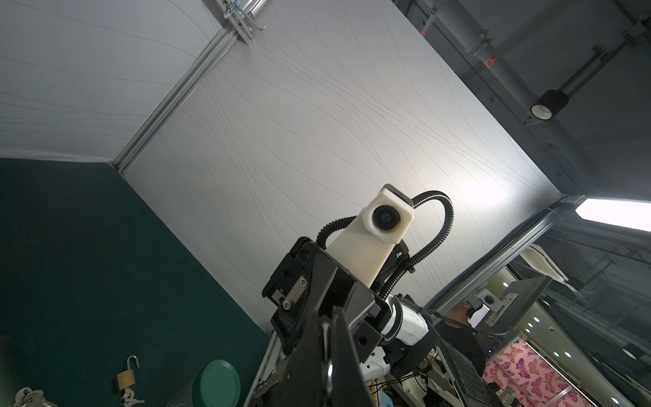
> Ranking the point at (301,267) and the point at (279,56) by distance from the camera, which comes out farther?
The point at (279,56).
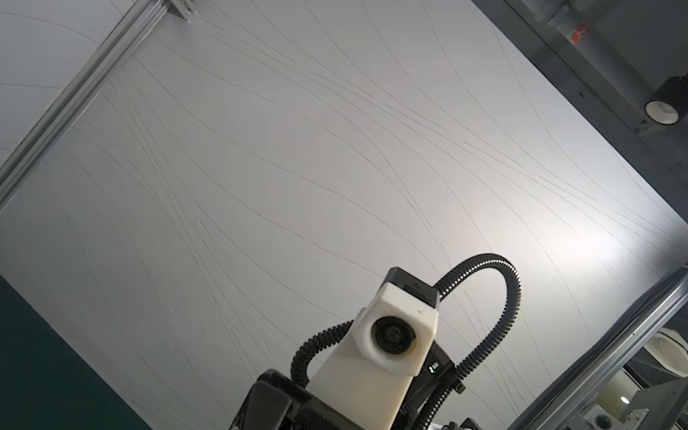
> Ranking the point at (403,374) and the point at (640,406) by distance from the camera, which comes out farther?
The point at (640,406).
